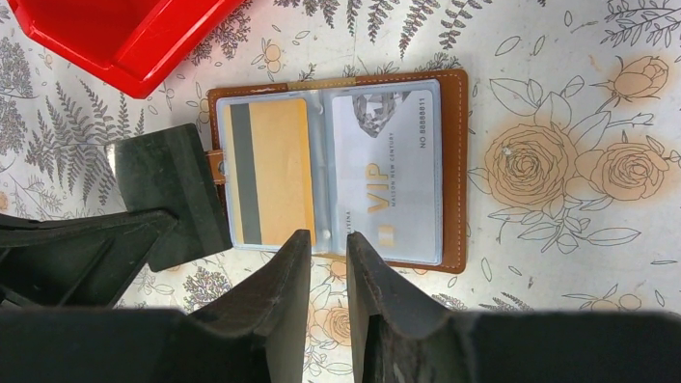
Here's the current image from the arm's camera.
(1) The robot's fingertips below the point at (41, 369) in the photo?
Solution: no
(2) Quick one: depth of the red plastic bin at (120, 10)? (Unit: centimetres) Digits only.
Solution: 26.8
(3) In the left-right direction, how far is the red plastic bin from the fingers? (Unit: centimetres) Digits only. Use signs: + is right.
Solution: -13.6
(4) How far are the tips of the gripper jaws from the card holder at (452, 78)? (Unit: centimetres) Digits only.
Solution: 10.8
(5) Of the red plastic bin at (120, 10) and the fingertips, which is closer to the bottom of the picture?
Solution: the fingertips
